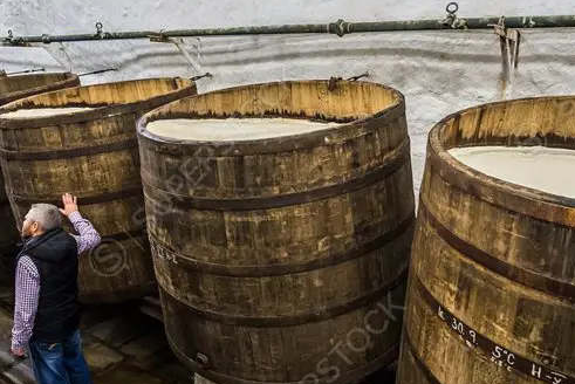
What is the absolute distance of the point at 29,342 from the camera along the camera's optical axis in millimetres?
2983

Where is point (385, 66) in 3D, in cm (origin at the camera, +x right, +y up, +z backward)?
(70, 89, -376)

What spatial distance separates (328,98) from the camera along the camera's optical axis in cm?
351

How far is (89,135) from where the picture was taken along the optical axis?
3599mm

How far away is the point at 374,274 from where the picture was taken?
2.64 m

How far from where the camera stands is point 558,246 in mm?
1379

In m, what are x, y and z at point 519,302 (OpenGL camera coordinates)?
(0.66, -0.31, -1.48)

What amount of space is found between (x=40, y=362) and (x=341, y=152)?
2101 millimetres

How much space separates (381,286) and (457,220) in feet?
3.68

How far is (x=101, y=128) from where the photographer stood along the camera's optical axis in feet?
11.8

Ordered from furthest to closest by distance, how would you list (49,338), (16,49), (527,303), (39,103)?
(16,49)
(39,103)
(49,338)
(527,303)

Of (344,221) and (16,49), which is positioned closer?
(344,221)

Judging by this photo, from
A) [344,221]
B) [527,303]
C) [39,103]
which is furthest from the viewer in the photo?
[39,103]

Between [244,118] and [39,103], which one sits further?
[39,103]

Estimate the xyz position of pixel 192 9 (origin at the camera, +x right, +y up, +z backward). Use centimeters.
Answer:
(-86, 167, -491)

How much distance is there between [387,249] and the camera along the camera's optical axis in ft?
8.76

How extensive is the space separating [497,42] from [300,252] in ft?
6.11

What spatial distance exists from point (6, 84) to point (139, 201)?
3.53 m

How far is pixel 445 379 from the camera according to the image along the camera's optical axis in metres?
1.78

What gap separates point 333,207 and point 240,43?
2.55 metres

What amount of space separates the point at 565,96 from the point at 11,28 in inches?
280

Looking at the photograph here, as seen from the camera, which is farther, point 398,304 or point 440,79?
point 440,79

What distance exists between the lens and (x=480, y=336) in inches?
63.4
